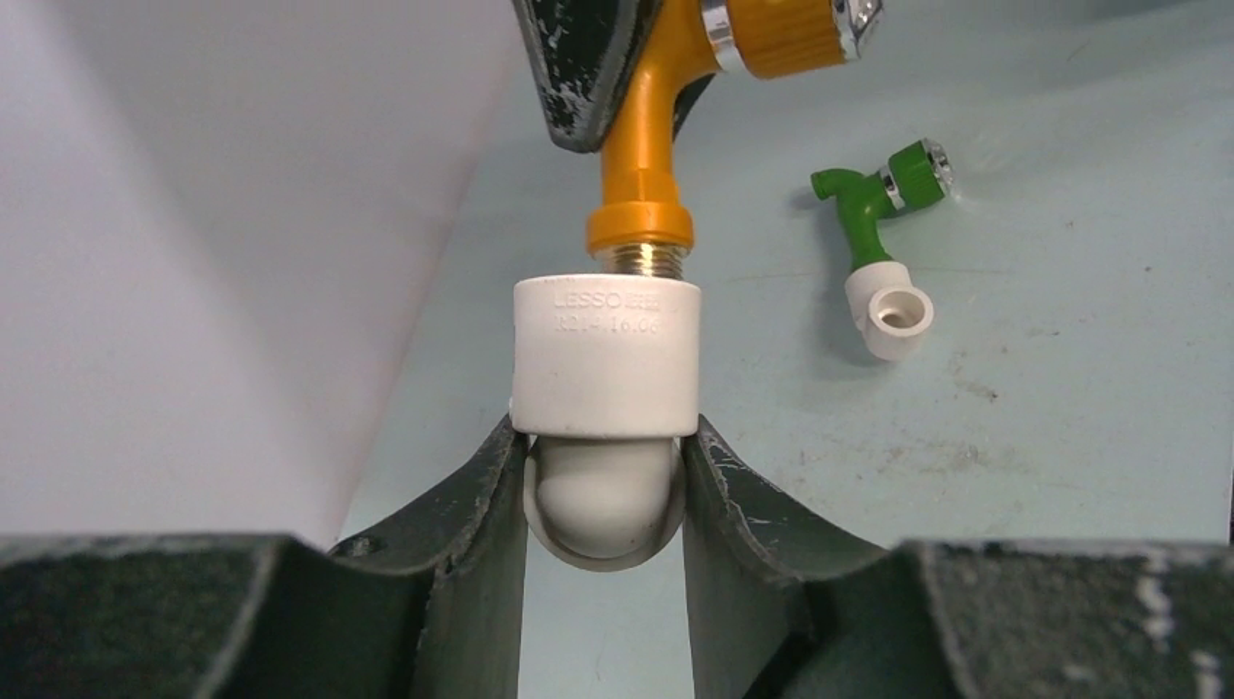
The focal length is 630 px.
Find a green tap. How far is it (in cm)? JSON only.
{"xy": [910, 185], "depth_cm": 38.1}
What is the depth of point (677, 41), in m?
0.150
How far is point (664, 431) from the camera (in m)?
0.113
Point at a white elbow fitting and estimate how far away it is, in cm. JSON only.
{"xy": [606, 326], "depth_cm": 11.0}
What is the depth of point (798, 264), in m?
0.447
